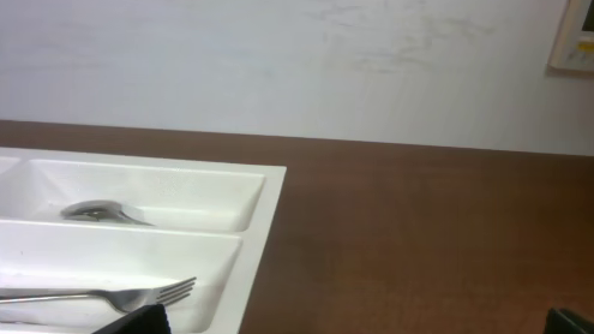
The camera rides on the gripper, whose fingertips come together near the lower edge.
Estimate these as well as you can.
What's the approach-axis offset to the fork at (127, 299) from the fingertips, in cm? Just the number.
17
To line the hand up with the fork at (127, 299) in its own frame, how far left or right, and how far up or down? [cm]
left 18, then down 14
